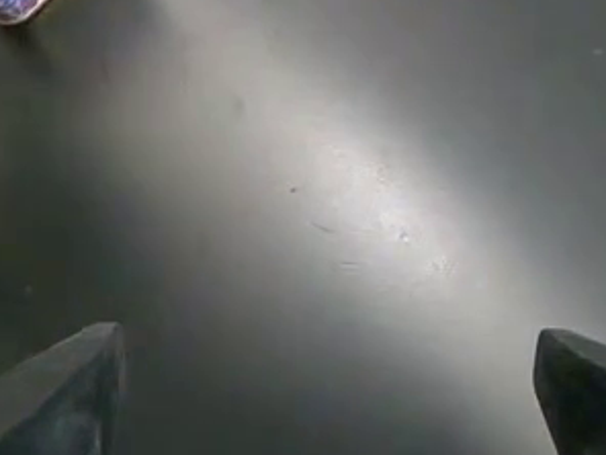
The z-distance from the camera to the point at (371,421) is 8.5 inches.
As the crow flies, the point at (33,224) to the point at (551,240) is 7.3 inches.
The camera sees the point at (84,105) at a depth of 9.9 inches.
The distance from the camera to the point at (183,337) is 9.0 inches.
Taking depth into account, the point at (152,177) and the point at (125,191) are 0.4 inches apart.
